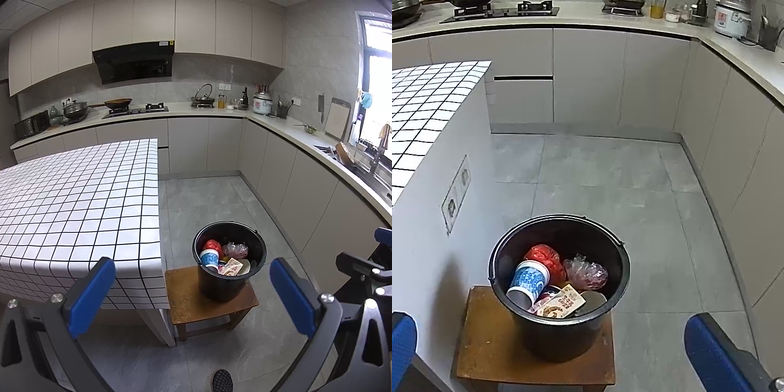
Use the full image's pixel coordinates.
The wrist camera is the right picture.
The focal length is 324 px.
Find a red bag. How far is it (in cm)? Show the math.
Pixel: (545, 257)
Endpoints: (531, 246), (566, 280)
Size in pixels = √((566 − 531)² + (280 − 246)²) = 49 px
True size ≈ 10.3 cm
Distance from the camera = focal length × true size ÷ size in pixels = 324 × 10.3 ÷ 49 = 68.1 cm
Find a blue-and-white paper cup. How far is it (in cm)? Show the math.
Pixel: (528, 281)
Endpoints: (513, 275), (541, 292)
Size in pixels = √((541 − 513)² + (292 − 275)²) = 33 px
True size ≈ 6.2 cm
Distance from the camera = focal length × true size ÷ size in pixels = 324 × 6.2 ÷ 33 = 60.9 cm
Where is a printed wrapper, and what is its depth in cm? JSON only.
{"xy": [562, 302], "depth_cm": 58.7}
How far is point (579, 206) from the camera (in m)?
1.64
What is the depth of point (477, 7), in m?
1.74
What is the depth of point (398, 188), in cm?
39.7
